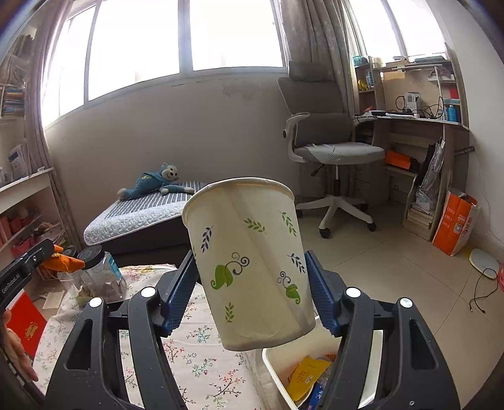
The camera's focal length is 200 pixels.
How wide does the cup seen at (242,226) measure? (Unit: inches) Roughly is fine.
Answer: Approx. 2 inches
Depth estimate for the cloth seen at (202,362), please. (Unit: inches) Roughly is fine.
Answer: Approx. 10 inches
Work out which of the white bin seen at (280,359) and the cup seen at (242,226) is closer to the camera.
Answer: The cup
